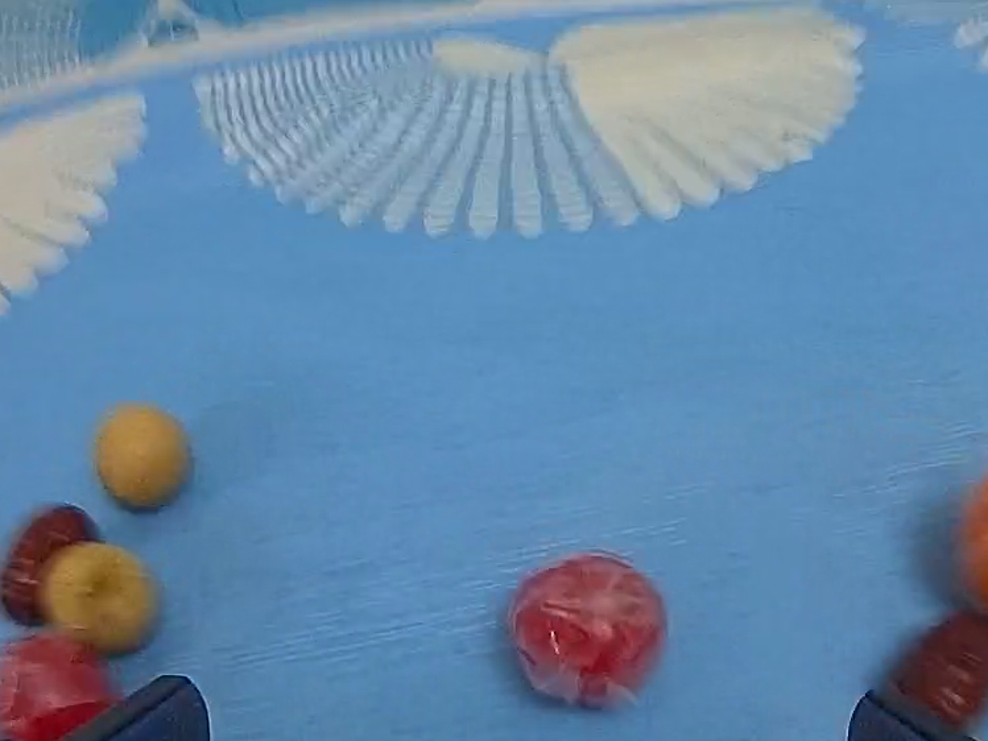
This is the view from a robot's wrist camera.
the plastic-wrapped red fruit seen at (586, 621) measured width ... 3 cm
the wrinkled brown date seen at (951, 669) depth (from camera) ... 19 cm
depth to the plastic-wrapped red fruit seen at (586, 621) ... 19 cm
